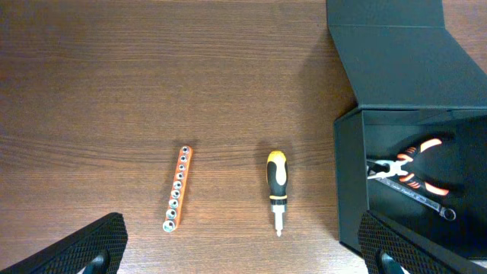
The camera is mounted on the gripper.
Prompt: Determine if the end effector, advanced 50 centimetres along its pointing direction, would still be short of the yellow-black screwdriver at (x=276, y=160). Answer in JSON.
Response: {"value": false}

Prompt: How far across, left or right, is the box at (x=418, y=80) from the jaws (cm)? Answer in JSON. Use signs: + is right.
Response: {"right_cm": 24.0}

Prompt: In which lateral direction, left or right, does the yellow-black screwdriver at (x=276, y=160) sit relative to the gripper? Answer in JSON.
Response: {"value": "right"}

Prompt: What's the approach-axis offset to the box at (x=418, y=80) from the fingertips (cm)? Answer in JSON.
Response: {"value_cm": 26.7}

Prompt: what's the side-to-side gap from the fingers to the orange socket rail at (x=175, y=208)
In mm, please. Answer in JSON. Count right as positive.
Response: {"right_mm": -96}

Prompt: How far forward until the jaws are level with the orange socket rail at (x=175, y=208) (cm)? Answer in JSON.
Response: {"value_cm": 19.4}

